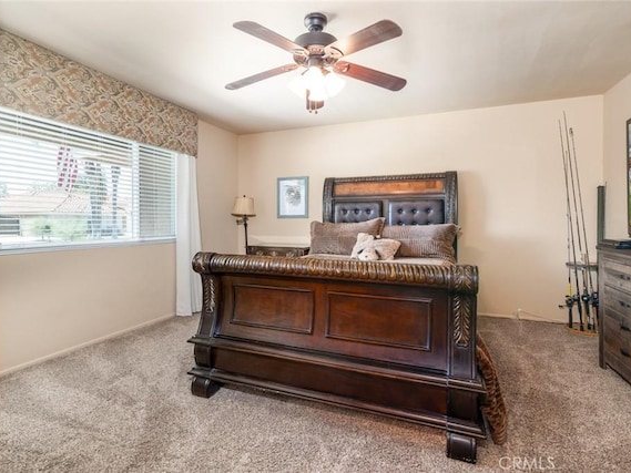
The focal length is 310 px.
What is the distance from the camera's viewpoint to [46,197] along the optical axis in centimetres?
258

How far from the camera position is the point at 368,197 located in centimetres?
386

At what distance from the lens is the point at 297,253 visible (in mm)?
3978

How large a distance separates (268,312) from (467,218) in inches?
110

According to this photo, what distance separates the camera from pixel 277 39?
1.76 m

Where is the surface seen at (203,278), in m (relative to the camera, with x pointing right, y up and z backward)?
(-0.73, -0.28, -2.07)

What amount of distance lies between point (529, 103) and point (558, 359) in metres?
2.64

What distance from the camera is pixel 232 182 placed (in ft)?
15.5

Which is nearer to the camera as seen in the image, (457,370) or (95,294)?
(457,370)

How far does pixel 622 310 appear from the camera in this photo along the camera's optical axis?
2.11m

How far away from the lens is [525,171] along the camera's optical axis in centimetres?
344

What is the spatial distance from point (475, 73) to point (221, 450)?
3321 millimetres

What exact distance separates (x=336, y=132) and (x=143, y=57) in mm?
2403

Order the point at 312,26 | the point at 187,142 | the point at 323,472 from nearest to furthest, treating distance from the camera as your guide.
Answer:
the point at 323,472 → the point at 312,26 → the point at 187,142

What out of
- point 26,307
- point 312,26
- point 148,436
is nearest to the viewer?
point 148,436

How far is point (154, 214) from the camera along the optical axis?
11.7ft

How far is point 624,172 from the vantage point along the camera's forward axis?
2.77 metres

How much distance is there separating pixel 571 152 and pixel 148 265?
472 centimetres

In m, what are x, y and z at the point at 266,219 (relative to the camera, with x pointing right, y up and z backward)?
(-0.73, 0.25, -4.74)

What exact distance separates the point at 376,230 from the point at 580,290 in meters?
2.26

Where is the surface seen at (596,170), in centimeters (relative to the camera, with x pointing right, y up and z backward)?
(294, 70, -322)

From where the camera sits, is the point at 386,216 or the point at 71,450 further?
the point at 386,216

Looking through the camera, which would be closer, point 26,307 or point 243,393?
point 243,393
